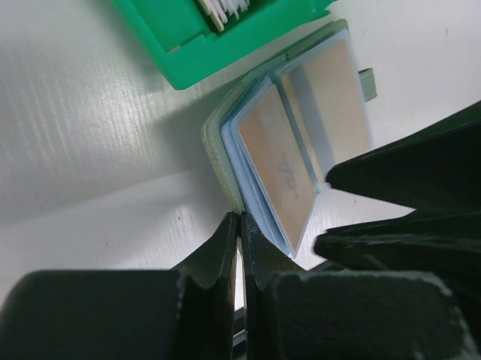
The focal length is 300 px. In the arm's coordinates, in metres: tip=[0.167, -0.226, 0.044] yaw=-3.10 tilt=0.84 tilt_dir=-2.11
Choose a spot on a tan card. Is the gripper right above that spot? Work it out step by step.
Tan card: pixel (266, 131)
Spot straight below the gripper: (209, 202)
Error right in the picture ≈ 0.019 m
Error up in the picture ≈ 0.043 m
Picture right, in the arm's axes = (cos(yaw), sin(yaw)) = (cos(-3.10), sin(-3.10)) = (-0.999, -0.042)
Picture up, in the arm's axes = (-sin(yaw), cos(yaw)) = (0.042, -0.999)
Move = error right × picture right + error up × picture up = 0.019 × (-0.999, -0.042) + 0.043 × (0.042, -0.999) = (-0.017, -0.044) m
Target = tip + move = (0.167, -0.226) + (-0.017, -0.044) = (0.150, -0.270) m
Length of the move = √((-0.017)² + (-0.044)²) = 0.047 m
Lined up (within 0.02 m)? 0.047 ≥ 0.02, so no
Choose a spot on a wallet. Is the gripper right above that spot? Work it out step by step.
Wallet: pixel (291, 120)
Spot straight below the gripper: (209, 202)
Error right in the picture ≈ 0.049 m
Error up in the picture ≈ 0.049 m
Picture right, in the arm's axes = (cos(yaw), sin(yaw)) = (cos(-3.10), sin(-3.10)) = (-0.999, -0.042)
Picture up, in the arm's axes = (-sin(yaw), cos(yaw)) = (0.042, -0.999)
Move = error right × picture right + error up × picture up = 0.049 × (-0.999, -0.042) + 0.049 × (0.042, -0.999) = (-0.047, -0.051) m
Target = tip + move = (0.167, -0.226) + (-0.047, -0.051) = (0.120, -0.277) m
Length of the move = √((-0.047)² + (-0.051)²) = 0.069 m
Lined up (within 0.02 m)? 0.069 ≥ 0.02, so no
